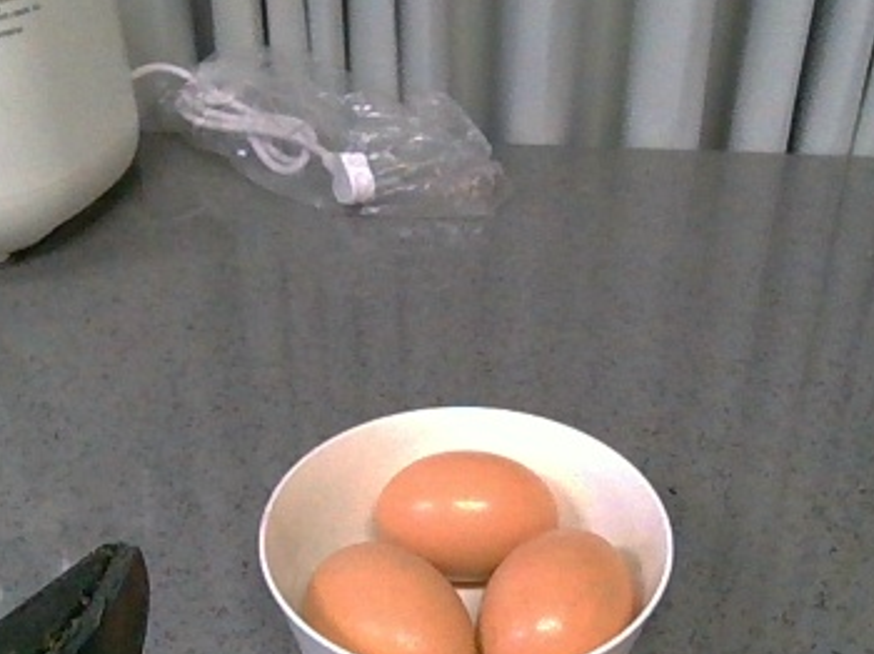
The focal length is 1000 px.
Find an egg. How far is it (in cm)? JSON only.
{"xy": [560, 595], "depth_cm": 26.6}
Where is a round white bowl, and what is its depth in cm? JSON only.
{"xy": [320, 507], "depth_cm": 31.6}
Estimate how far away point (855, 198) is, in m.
0.66
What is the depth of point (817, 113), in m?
0.73
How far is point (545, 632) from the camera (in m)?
0.26
